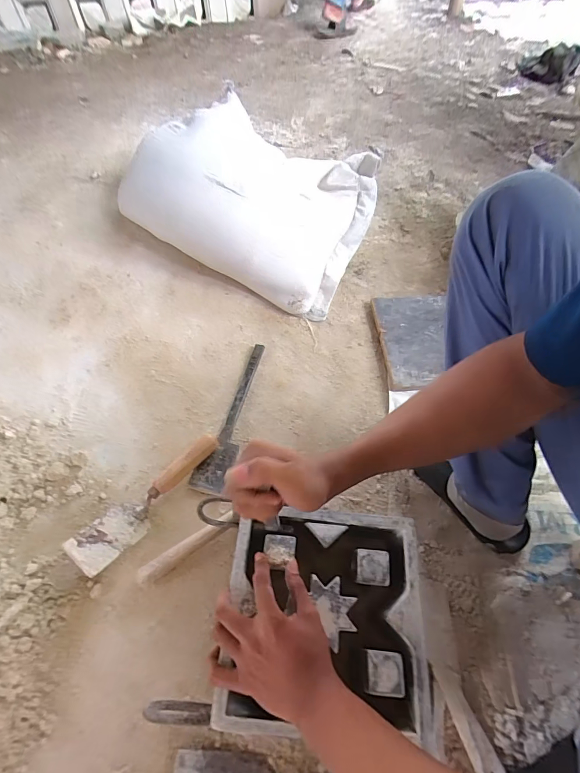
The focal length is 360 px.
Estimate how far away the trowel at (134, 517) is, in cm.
59.7
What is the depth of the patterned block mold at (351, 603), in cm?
47.0
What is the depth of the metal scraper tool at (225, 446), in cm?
69.8
